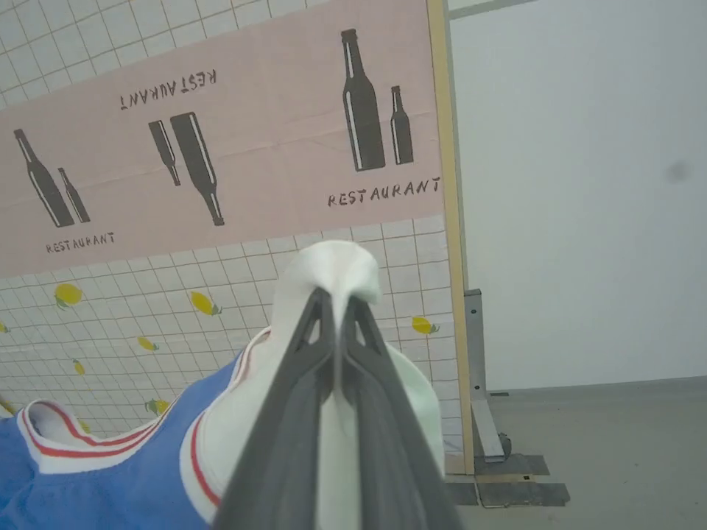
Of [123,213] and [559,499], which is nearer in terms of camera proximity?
[123,213]

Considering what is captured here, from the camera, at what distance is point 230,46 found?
49.7 cm

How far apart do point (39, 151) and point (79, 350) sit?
1.531 ft

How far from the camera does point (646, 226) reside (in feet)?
2.359

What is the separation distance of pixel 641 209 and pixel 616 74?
0.252 m

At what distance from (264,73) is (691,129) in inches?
28.29

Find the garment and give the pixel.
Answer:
(96, 471)

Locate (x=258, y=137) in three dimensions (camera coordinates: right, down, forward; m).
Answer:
(-0.145, -0.198, 0.550)

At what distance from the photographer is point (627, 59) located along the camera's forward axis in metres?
0.607

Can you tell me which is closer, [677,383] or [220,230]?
[220,230]

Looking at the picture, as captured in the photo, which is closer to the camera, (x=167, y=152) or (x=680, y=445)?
(x=167, y=152)

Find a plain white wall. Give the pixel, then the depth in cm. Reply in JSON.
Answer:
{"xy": [626, 183], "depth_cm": 69.0}

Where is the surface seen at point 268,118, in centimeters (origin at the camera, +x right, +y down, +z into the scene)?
(-12.7, -22.2, 53.6)

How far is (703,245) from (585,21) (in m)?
0.481

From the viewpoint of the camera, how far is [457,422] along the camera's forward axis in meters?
0.747

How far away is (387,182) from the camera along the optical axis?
561mm

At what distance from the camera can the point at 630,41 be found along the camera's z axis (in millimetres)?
596

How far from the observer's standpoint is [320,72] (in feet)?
1.654

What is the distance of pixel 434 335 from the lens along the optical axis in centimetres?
66.5
